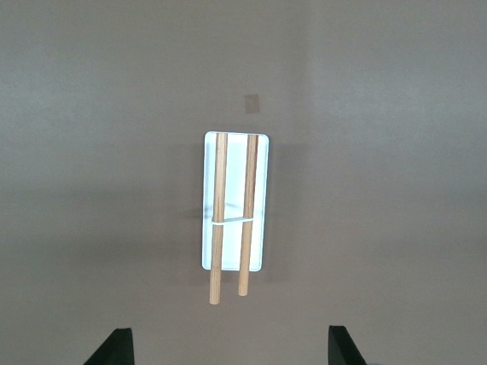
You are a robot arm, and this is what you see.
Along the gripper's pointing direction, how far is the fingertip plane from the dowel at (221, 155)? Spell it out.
twenty-seven centimetres
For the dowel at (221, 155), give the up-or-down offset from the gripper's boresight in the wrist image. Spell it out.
up eleven centimetres
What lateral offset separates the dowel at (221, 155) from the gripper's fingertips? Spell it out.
left three centimetres
